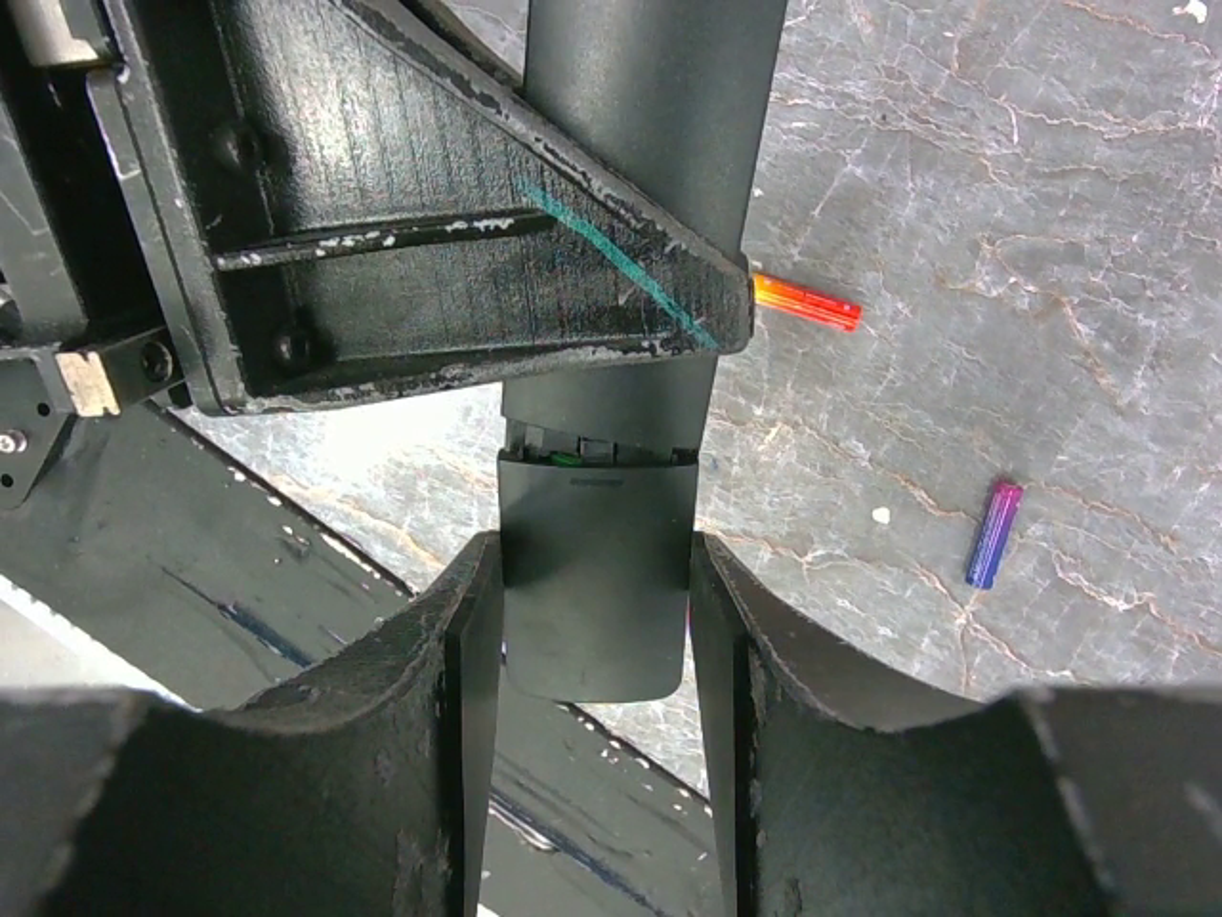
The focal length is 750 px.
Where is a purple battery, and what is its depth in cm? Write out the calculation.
Pixel: (991, 533)
Opposite edges: (978, 586), (1010, 482)
Size in the image = √((1010 − 978)² + (586 − 482)²) = 109 px
Actual size ≈ 4.3 cm
Distance = focal length × actual size / size in the image = 750 × 4.3 / 109 = 29.6 cm
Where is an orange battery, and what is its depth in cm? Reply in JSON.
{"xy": [806, 300], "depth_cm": 27.7}
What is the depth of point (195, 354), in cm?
11.0
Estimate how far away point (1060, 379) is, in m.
0.283
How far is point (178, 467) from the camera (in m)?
0.327
